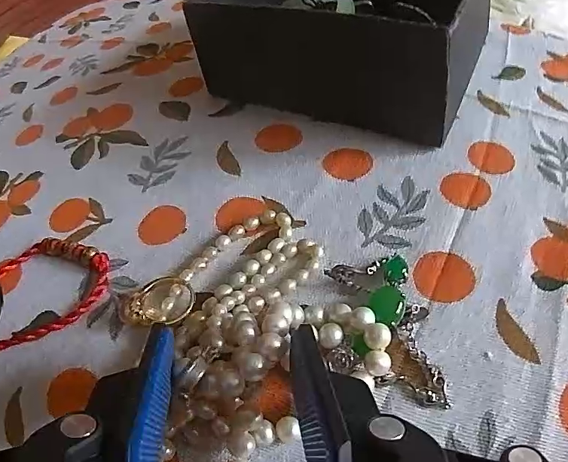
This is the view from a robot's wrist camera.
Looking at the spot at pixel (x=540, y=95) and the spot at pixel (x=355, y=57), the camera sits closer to the spot at pixel (x=355, y=57).
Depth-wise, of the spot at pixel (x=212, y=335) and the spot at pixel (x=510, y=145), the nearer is the spot at pixel (x=212, y=335).
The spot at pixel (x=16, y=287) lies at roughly 0.170 metres from the camera.
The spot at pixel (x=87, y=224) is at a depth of 0.189 metres.
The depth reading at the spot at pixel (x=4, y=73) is 0.332 metres.
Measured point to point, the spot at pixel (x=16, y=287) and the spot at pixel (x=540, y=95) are 0.266 metres apart.
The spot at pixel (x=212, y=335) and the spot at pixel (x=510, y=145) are 0.149 metres apart.
